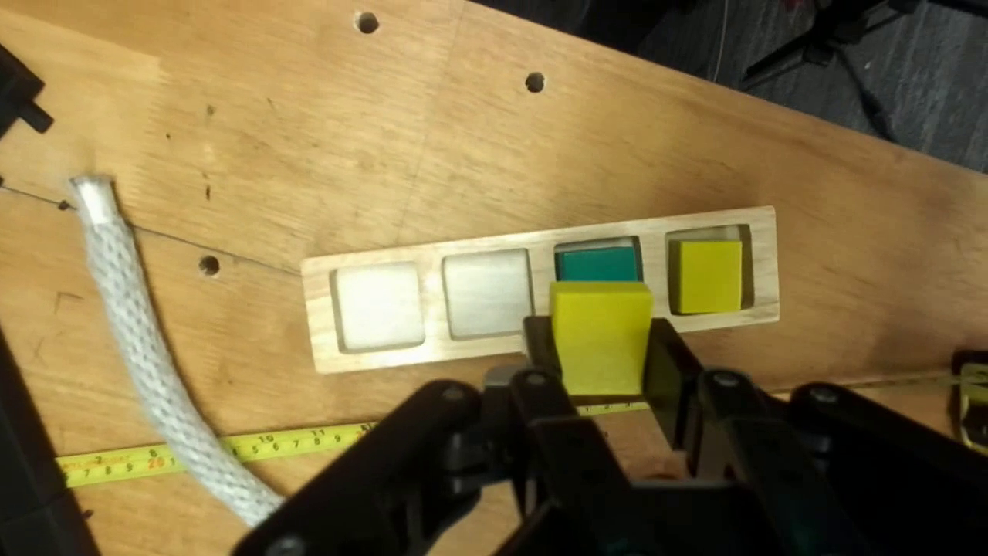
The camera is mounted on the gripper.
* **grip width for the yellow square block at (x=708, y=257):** 28 millimetres
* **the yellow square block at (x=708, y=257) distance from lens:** 249 millimetres
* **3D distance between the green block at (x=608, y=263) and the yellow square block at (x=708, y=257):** 47 millimetres
